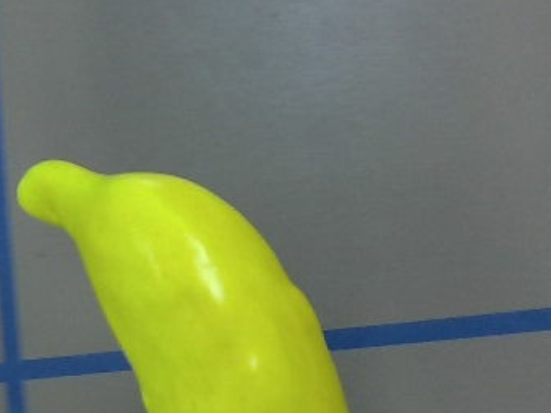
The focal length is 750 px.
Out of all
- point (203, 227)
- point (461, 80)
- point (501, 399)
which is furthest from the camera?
point (461, 80)

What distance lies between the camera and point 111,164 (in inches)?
14.93

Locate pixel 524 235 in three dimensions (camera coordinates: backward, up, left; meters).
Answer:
(-0.355, -0.014, -0.112)

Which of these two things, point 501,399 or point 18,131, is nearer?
point 501,399

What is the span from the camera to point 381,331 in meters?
0.354

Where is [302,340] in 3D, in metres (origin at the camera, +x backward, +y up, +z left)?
(-0.143, -0.026, -0.005)

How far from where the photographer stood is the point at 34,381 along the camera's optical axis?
367 millimetres

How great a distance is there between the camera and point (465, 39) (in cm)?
37.1

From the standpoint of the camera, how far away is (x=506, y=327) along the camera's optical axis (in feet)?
1.147

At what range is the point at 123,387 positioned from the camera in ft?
1.186

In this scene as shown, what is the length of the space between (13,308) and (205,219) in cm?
25.9

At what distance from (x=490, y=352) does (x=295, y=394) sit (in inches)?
9.22

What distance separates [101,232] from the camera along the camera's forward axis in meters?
0.157

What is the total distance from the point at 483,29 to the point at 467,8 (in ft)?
0.042

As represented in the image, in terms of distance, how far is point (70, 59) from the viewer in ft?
1.279

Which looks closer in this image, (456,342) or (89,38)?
(456,342)

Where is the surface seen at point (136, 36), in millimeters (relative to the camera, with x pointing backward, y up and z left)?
(-388, 88, 72)

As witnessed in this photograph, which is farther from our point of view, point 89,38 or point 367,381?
point 89,38

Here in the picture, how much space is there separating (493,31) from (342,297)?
0.470 ft

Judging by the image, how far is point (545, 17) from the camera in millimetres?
369

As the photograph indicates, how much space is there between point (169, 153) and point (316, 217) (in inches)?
3.19

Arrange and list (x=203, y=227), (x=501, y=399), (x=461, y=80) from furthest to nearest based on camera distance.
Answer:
(x=461, y=80) > (x=501, y=399) > (x=203, y=227)

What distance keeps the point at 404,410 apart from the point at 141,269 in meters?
0.233
